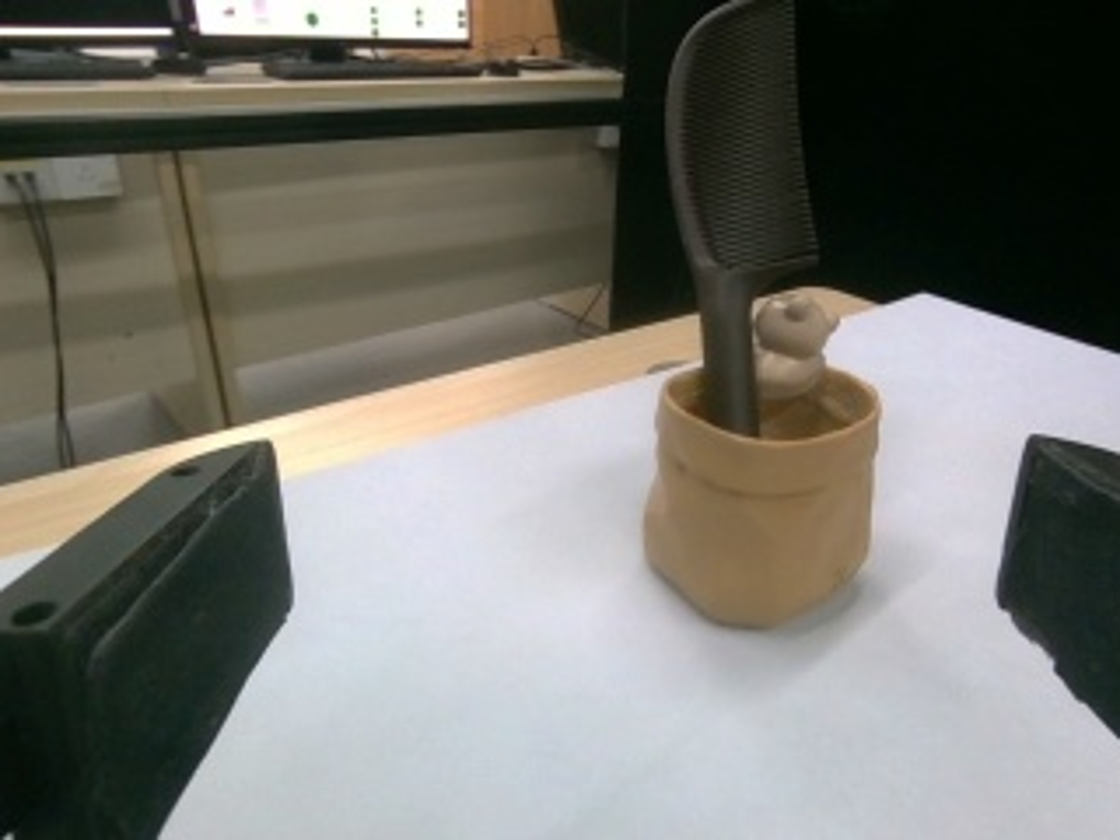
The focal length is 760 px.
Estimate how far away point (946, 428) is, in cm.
40.7
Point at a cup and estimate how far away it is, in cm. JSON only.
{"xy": [761, 509], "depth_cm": 24.1}
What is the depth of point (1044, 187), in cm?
91.0
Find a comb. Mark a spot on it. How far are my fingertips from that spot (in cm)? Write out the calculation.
Where the fingertips would meet: at (632, 470), depth ~ 11.4 cm
Comb: at (736, 173), depth ~ 27.1 cm
Forward = object depth - fingertip depth = 27.1 - 11.4 = 15.7 cm
Right of the fingertips ~ 5.1 cm
Down from the fingertips ~ -9.6 cm
Straight-line distance = sqrt(forward**2 + right**2 + down**2) = sqrt(15.7**2 + 5.1**2 + (-9.6)**2) = 19.1 cm
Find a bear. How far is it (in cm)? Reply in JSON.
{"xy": [785, 344], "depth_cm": 27.2}
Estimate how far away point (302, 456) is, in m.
0.400
